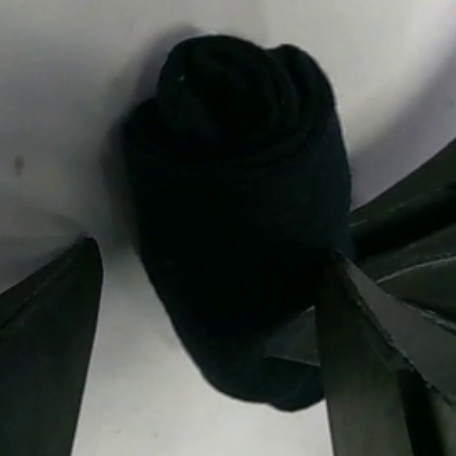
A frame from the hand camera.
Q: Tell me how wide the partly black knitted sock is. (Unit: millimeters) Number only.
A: 49
